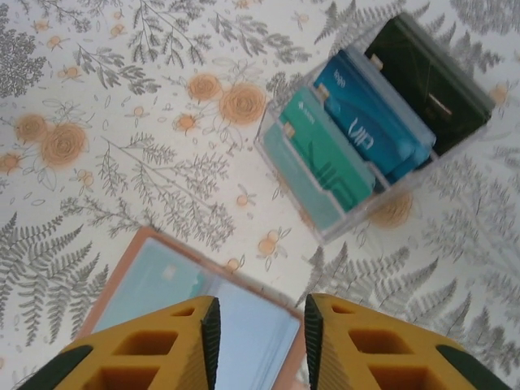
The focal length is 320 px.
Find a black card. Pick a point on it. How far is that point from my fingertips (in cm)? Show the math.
Where the fingertips would meet: pixel (262, 311), depth ≈ 9.4 cm
Black card: pixel (426, 68), depth ≈ 19.5 cm
Ahead = object depth - fingertip depth = 19.5 - 9.4 = 10.1 cm
Right of the fingertips ≈ 10.2 cm
Down from the fingertips ≈ -11.1 cm
Total distance = √(ahead² + right² + down²) = √(10.1² + 10.2² + (-11.1)²) = 18.1 cm
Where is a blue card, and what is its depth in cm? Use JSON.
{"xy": [370, 122], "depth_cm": 21.0}
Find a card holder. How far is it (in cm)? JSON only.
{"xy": [331, 149], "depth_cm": 21.8}
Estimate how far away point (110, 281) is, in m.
0.258
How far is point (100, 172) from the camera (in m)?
0.286
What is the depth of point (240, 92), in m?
0.290
